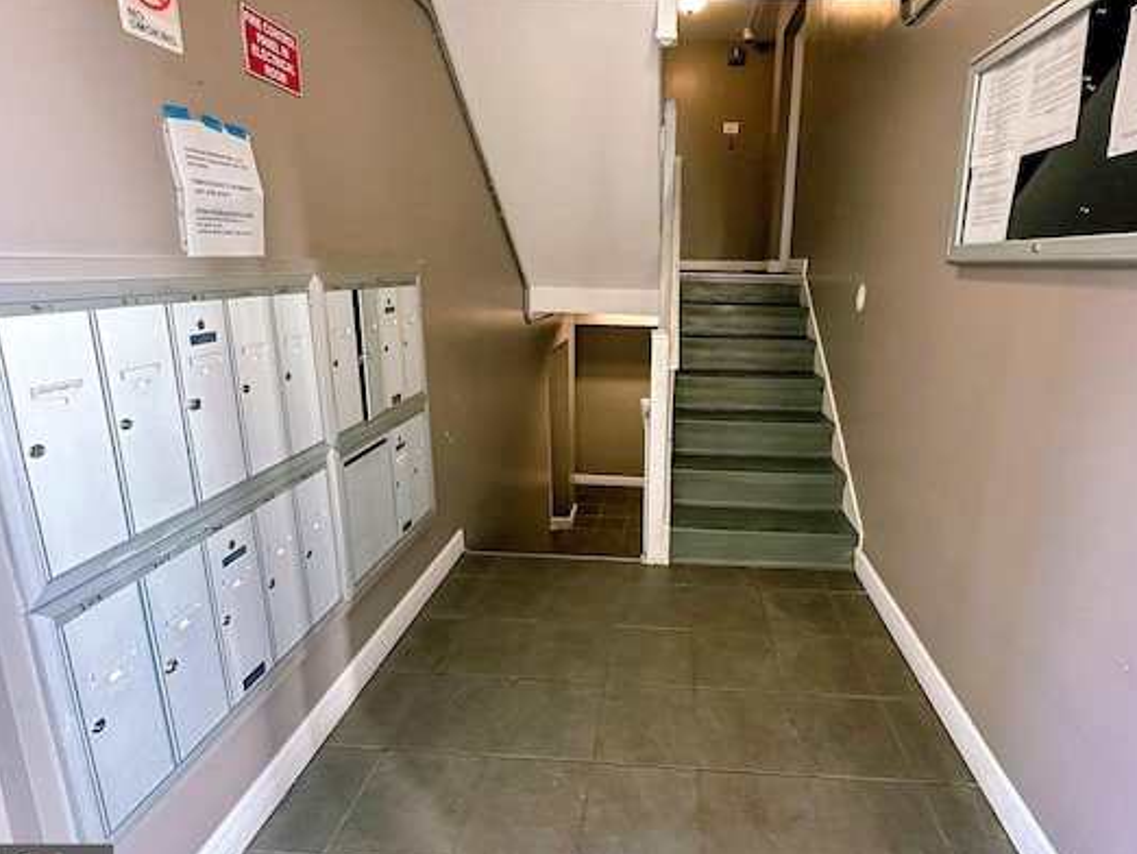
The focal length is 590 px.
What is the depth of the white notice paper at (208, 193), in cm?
123.9
